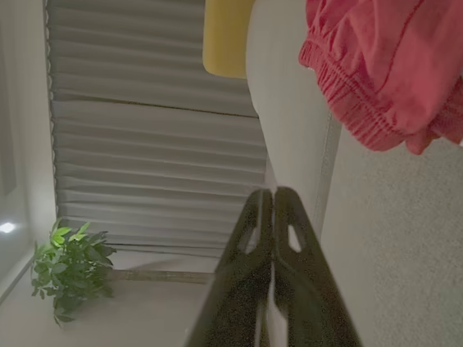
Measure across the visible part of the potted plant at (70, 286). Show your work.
Actual size ≈ 77.9 cm
Endpoints: (68, 321), (75, 230)
Size in pixels = √((75 − 68)² + (321 − 230)²) = 91 px
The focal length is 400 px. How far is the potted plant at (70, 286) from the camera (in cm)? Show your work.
Distance = focal length × actual size / size in pixels = 400 × 77.9 / 91 = 342.4 cm
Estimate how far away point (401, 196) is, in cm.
25.9
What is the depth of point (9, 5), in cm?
334.7
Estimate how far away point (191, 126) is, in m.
3.97
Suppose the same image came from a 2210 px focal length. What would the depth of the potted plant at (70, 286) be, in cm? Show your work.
Distance = focal length × actual size / size in pixels = 2210 × 77.9 / 91 = 1891.9 cm
